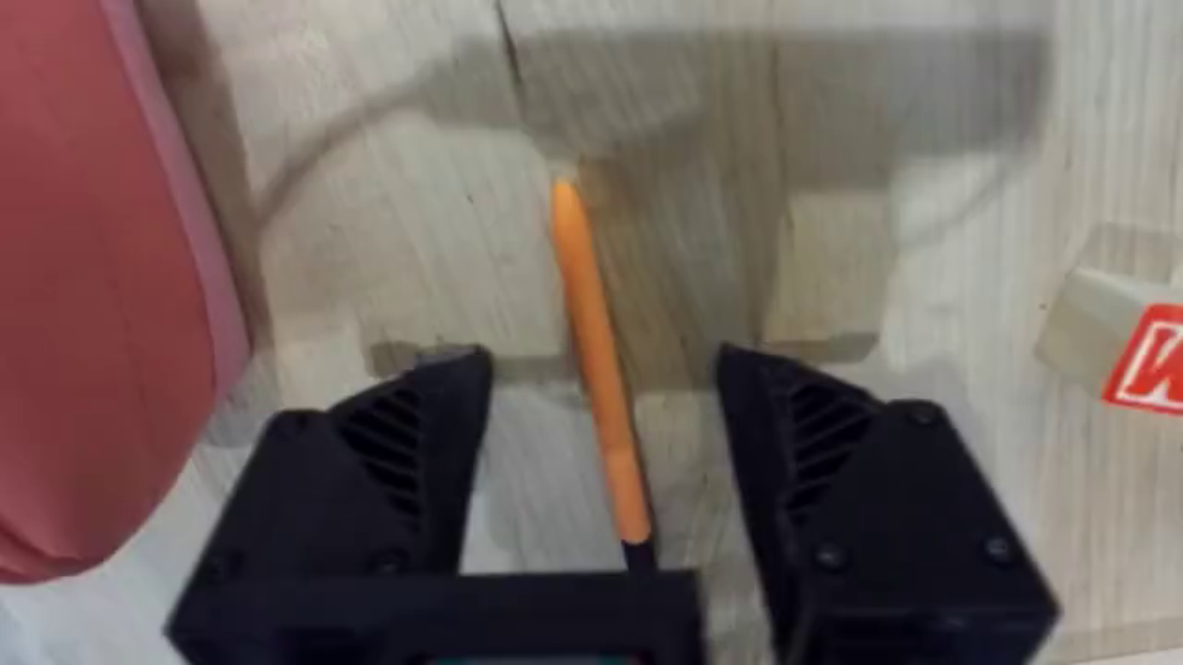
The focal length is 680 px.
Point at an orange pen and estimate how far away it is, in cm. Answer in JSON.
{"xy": [599, 351], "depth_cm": 19.7}
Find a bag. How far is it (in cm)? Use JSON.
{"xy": [93, 278], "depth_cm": 13.6}
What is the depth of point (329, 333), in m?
0.20
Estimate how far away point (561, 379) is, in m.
0.21
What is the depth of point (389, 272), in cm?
19.7
